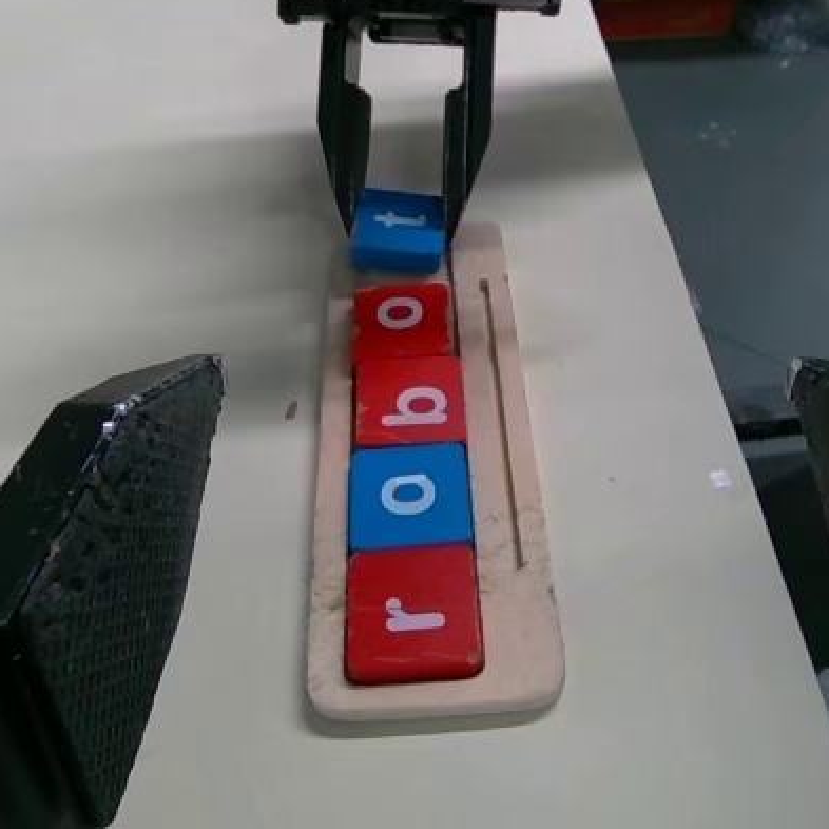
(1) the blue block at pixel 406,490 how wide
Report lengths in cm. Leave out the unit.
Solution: 3.2
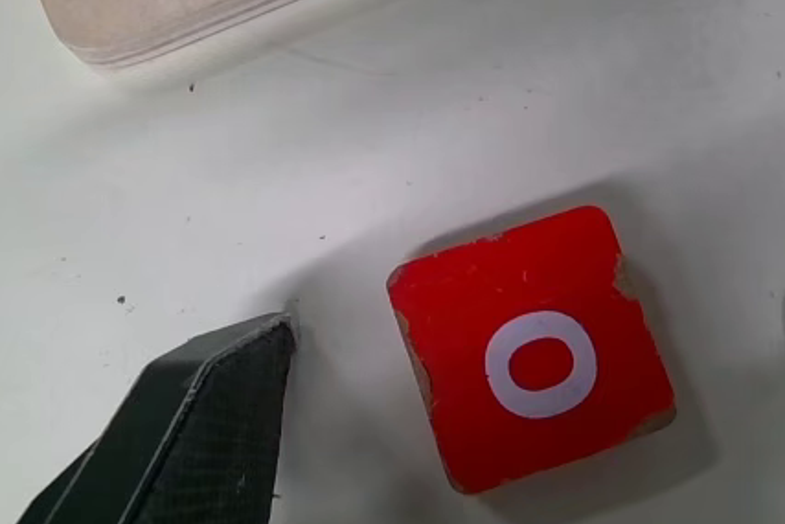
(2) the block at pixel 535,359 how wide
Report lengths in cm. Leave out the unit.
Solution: 3.1
